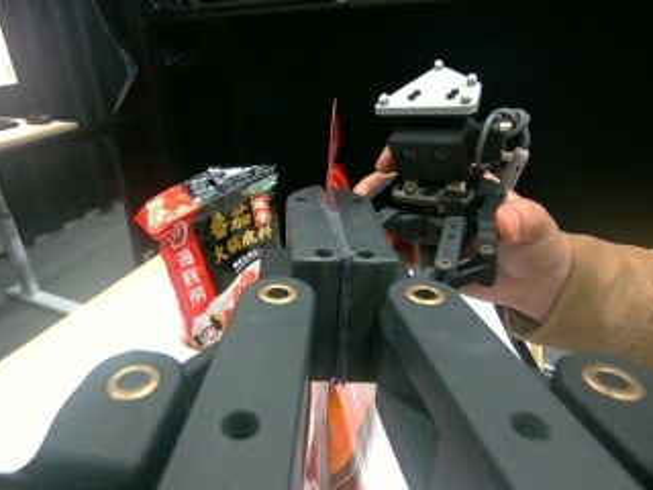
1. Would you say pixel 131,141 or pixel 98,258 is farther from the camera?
pixel 98,258
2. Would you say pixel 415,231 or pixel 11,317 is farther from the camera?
pixel 11,317
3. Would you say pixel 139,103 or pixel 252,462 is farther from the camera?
pixel 139,103
